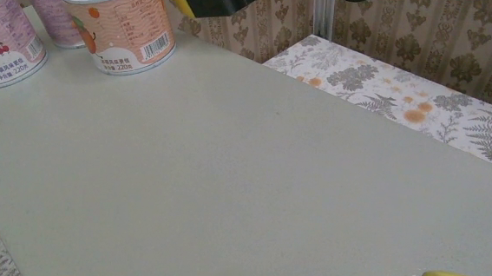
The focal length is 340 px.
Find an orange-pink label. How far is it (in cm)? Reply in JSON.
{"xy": [126, 32], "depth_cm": 25.7}
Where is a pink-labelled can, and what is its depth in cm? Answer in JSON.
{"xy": [2, 48], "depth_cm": 27.3}
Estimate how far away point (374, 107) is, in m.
0.740
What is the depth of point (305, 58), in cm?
89.6
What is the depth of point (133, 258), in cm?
16.7
